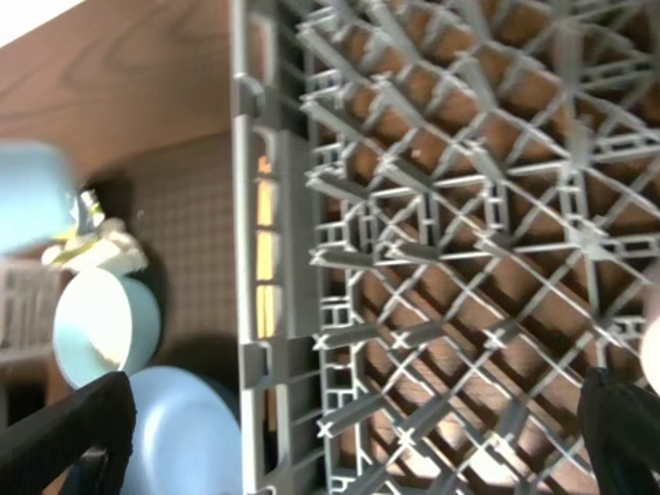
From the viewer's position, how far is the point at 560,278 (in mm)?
282

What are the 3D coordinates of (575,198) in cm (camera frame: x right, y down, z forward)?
(16.2, -3.2, 28.3)

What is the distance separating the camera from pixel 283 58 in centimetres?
37.2

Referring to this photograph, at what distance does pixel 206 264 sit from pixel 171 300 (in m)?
0.060

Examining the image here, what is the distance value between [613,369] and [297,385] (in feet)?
0.711

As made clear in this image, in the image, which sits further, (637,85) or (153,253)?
(153,253)

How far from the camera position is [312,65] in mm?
396

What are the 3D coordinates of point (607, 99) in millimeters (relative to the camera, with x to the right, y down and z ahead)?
(182, -97, 279)

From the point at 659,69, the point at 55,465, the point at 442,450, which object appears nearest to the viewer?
the point at 55,465

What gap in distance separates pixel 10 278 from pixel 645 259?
0.608 m

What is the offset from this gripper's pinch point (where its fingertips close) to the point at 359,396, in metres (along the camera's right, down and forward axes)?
(0.017, 0.082, 0.252)

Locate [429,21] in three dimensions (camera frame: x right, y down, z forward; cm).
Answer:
(7.9, -18.0, 34.7)

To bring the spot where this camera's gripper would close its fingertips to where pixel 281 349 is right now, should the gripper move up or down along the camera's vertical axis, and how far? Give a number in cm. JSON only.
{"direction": "down", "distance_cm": 3.9}

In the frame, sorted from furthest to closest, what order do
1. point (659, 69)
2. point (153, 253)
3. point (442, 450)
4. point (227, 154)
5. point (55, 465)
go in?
1. point (153, 253)
2. point (227, 154)
3. point (442, 450)
4. point (659, 69)
5. point (55, 465)

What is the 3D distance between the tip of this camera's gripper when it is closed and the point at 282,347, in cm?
23.8

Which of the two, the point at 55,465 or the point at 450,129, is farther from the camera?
the point at 450,129

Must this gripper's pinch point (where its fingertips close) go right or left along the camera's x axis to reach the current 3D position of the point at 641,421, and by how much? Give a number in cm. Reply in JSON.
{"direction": "right", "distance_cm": 4.5}

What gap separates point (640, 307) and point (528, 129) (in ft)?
0.439

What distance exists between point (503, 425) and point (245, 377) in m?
0.168

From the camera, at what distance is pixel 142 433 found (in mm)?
93

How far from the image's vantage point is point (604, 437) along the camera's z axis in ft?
0.253

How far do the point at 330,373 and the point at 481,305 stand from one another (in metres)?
0.133

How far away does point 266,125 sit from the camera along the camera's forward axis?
0.339 meters

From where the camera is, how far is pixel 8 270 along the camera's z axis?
51.8 centimetres

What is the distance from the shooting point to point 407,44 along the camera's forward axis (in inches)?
12.65

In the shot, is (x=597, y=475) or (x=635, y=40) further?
(x=635, y=40)

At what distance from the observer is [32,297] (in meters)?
0.537
